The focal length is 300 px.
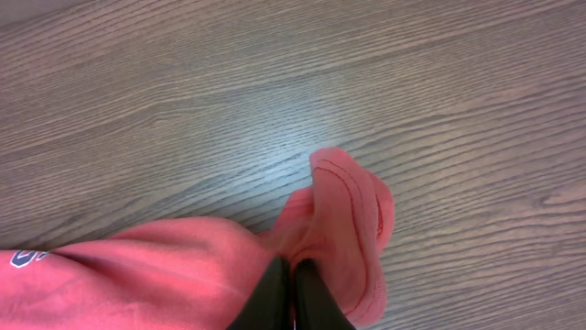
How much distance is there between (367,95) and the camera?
341 millimetres

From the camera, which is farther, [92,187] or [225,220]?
[92,187]

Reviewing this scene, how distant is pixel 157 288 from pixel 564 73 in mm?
504

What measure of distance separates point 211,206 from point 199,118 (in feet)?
0.339

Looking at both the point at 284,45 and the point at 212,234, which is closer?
the point at 212,234

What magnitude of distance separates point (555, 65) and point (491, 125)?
0.102m

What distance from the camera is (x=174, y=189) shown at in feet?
1.116

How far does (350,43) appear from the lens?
1.139 ft

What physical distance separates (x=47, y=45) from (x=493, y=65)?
0.537 meters

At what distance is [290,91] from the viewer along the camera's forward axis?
0.345 meters

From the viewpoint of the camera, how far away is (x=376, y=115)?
0.338 metres

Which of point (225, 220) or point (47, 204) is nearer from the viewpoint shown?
point (225, 220)

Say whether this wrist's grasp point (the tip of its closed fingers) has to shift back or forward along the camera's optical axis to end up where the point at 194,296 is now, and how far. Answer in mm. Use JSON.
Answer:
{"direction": "forward", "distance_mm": 202}

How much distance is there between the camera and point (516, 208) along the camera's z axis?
12.69 inches

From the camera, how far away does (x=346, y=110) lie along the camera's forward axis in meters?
0.340

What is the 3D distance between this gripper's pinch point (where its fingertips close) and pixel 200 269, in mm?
230

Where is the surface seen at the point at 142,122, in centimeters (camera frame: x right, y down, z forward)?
(-17.5, -4.9, 34.9)

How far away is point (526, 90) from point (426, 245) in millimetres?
210

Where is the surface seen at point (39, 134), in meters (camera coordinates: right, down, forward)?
(-0.301, -0.035, 0.353)

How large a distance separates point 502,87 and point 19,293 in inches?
22.75

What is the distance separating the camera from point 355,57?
346 millimetres

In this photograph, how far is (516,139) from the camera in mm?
329

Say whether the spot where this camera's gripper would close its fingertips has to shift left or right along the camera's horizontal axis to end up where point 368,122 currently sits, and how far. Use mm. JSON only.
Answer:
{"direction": "right", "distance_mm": 89}

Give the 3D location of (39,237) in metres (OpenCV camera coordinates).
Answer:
(-0.291, 0.086, 0.342)

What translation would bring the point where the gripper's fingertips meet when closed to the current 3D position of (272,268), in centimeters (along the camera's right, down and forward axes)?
(-0.5, -0.6, -1.3)
